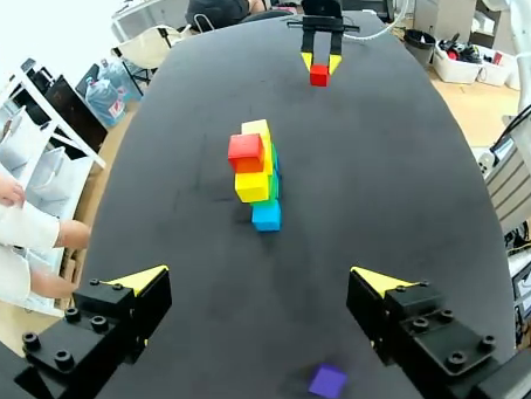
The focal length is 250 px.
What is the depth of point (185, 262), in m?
0.32
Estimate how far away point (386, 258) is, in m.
0.26
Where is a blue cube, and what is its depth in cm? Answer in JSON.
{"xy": [266, 213], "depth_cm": 29.3}
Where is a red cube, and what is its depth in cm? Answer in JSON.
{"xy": [245, 146], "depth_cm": 24.1}
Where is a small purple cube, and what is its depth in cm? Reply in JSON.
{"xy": [329, 380], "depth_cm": 17.8}
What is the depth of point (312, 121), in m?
0.40
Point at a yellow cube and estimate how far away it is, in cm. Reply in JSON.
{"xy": [253, 186], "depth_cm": 25.0}
